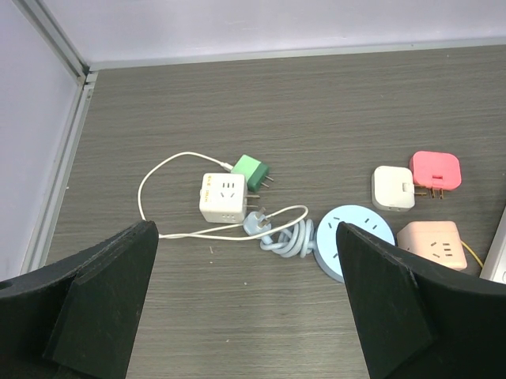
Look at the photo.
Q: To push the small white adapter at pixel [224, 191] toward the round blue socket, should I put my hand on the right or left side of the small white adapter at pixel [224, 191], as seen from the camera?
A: Left
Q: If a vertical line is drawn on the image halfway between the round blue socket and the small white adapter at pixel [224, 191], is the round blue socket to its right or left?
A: Right
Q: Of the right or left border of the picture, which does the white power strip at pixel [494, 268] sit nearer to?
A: Right
